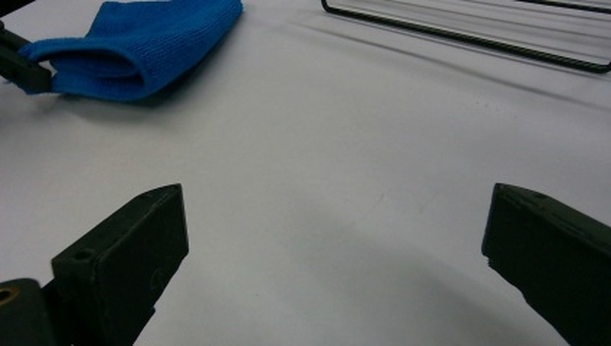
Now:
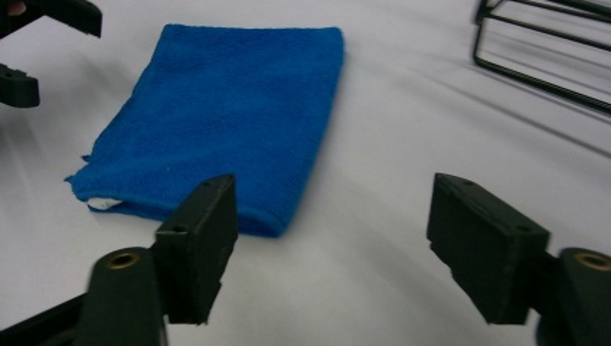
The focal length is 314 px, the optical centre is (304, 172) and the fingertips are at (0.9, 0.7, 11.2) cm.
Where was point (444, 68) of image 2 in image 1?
[305, 16]
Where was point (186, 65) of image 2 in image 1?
[120, 28]
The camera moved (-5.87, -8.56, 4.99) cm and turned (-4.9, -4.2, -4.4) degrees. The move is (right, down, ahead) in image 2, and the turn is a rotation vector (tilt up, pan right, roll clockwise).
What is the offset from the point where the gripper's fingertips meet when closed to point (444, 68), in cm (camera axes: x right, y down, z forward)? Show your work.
Same point in image 1: (305, 16)
Lens distortion: small
With the camera's turn undone = (305, 16) rotated by (4.9, 4.2, 4.4) degrees = (342, -18)
Parallax in x = 342 − 444 = -102 px
Pixels from centre = 342 − 304 = 38 px
Depth = (focal length × move right − pixels from centre × move ahead) ÷ parallax = (314 × (-5.87) − 38 × 4.99) ÷ (-102) = (-1843.18 − 189.62) ÷ (-102) = -2032.8 ÷ (-102) = 19.9 cm
Right of the camera = (x − centre x) × depth ÷ focal length = (444 − 304) × 19.9 ÷ 314 = 8.9 cm
Down from the camera = (y − centre y) × depth ÷ focal length = (68 − 172) × 19.9 ÷ 314 = -6.6 cm
Offset = (right, down, depth) − fingertips = (8.9, -6.6, 19.9) − (0.9, 0.7, 11.2) = (8.0, -7.3, 8.7) cm
Between the fingers? no
